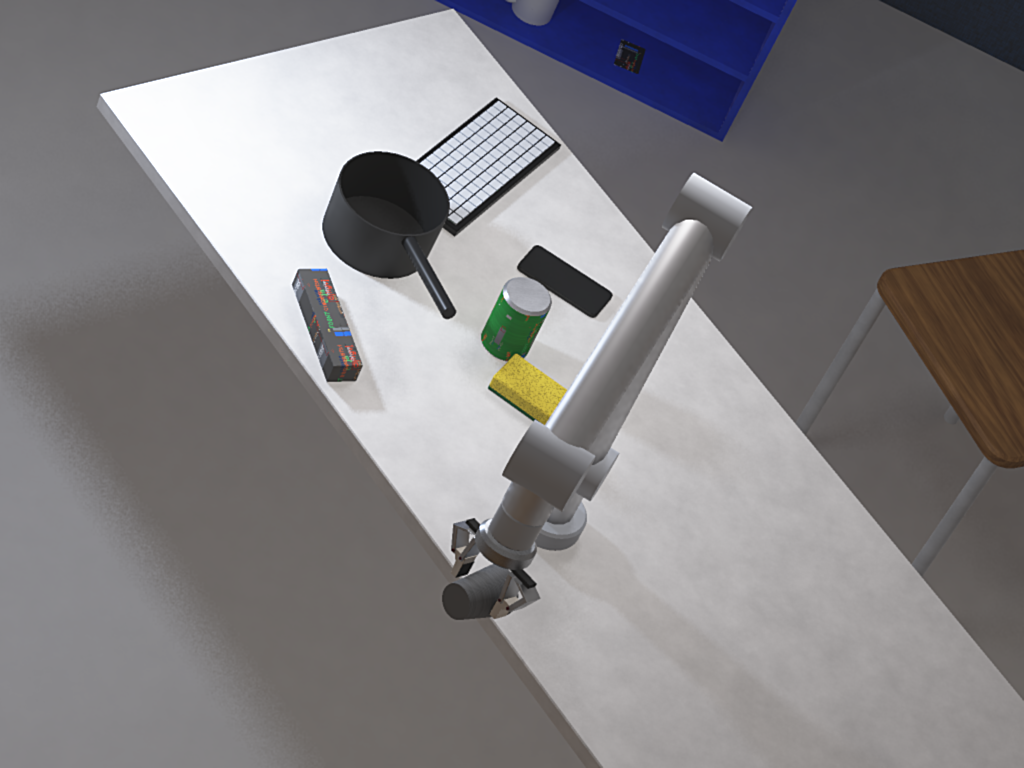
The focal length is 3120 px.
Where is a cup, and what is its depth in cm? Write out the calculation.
Pixel: (474, 593)
Opposite edges: (446, 611), (503, 584)
Apparent size = sqrt((503 - 446)**2 + (611 - 584)**2) = 63 px
True size ~ 7.7 cm
Depth = focal length * true size / apparent size = 3120 * 7.7 / 63 = 381.3 cm
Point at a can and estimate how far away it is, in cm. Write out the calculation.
Pixel: (516, 318)
Opposite edges: (497, 357), (535, 281)
Apparent size = sqrt((535 - 497)**2 + (357 - 281)**2) = 85 px
True size ~ 12.4 cm
Depth = focal length * true size / apparent size = 3120 * 12.4 / 85 = 455.2 cm
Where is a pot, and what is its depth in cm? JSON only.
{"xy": [388, 219], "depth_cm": 463.4}
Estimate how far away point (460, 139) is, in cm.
478.4
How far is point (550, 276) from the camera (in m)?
4.66
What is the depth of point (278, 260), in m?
4.51
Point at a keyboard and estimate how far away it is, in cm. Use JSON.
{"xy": [486, 160], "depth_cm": 477.2}
